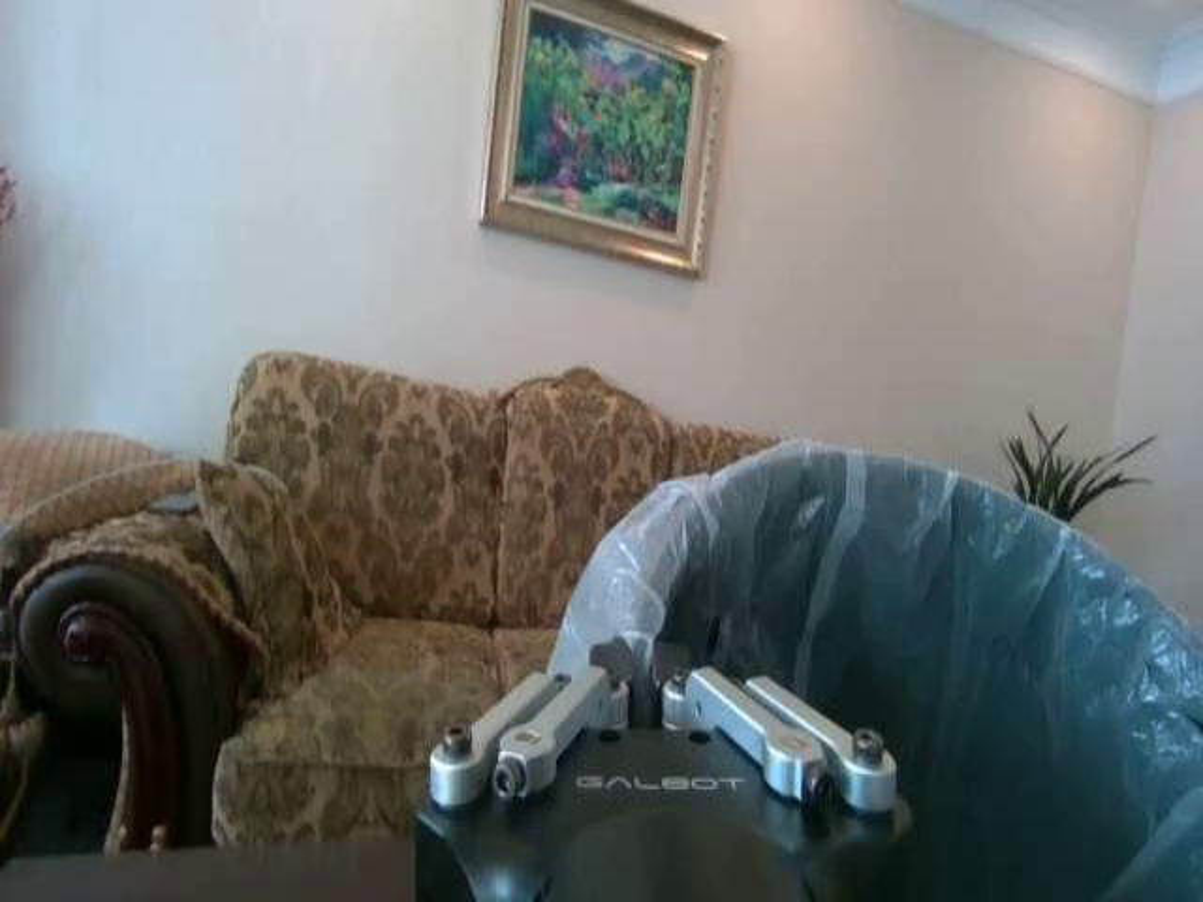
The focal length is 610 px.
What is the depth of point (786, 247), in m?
2.335
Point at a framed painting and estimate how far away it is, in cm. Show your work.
Location: (604, 132)
Edges: (491, 122), (715, 144)
Apparent size = √((715 - 491)² + (144 - 122)²) = 225 px
Actual size ≈ 79.5 cm
Depth = focal length × actual size / apparent size = 610 × 79.5 / 225 = 215.5 cm
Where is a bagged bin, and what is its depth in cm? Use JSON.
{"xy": [933, 611], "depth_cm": 29.7}
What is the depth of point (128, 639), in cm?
102.6
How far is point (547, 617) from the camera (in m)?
1.773
